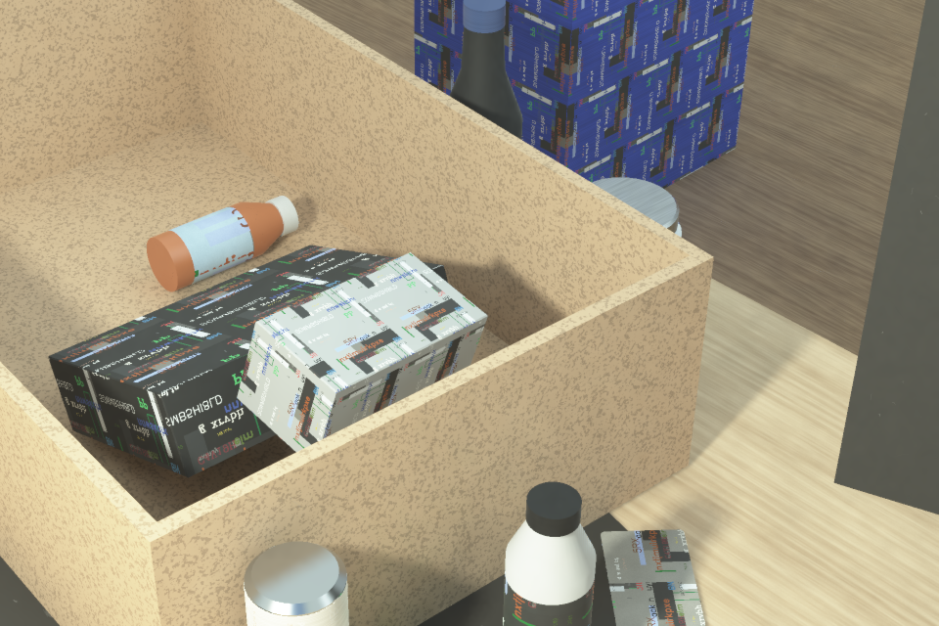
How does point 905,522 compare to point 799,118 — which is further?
point 799,118

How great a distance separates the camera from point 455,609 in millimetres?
1035

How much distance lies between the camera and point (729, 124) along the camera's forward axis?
269.6 centimetres

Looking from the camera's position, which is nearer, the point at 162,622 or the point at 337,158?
the point at 162,622

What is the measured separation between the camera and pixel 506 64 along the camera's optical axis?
242.0 cm

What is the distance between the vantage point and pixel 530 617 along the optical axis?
0.939 m

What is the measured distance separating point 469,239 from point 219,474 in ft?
0.836

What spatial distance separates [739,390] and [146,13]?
0.586 metres

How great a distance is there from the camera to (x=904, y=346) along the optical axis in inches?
33.36

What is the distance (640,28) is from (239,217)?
1228 mm

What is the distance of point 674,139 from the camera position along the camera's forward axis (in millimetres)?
2599

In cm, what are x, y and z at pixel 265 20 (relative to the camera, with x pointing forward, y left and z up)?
(134.6, 16.2, 23.2)

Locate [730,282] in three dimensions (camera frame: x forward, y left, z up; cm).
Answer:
(244.6, -37.5, 4.4)

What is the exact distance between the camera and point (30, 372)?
1212 millimetres

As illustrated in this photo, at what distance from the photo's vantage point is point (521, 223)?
117.5 cm

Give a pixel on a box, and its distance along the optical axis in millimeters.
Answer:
(357, 350), 977 millimeters

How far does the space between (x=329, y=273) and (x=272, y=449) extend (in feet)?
0.416

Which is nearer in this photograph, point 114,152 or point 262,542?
point 262,542
